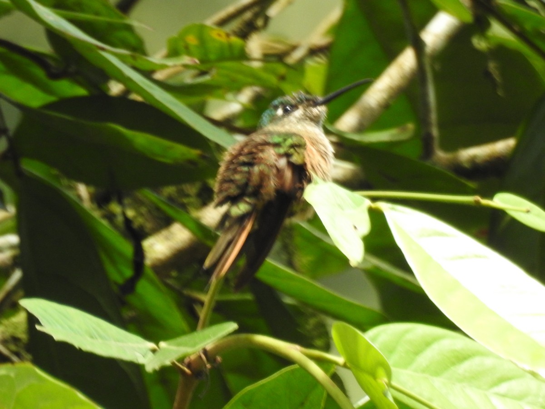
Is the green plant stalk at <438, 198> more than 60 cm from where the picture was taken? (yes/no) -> no
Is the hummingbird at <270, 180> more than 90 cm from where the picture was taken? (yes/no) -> no
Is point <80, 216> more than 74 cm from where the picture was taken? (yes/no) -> no
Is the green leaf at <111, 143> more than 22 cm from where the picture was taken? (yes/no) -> yes
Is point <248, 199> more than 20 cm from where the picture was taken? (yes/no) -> yes
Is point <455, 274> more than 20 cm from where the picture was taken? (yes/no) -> yes
